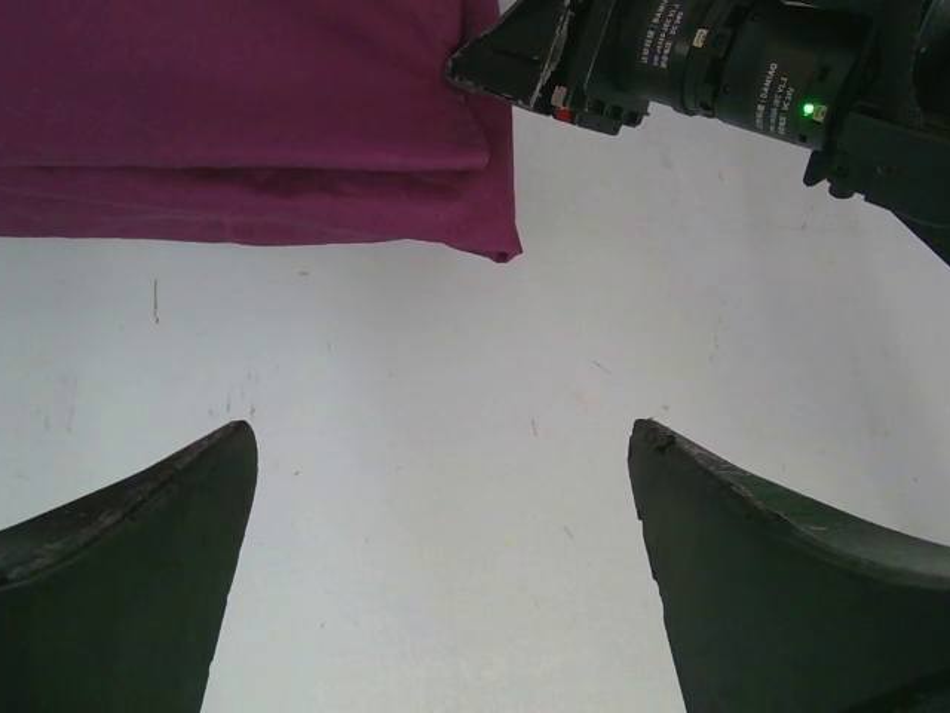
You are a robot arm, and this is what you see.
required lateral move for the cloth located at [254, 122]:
left
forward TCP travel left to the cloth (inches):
7.9
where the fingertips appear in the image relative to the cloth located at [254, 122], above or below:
below
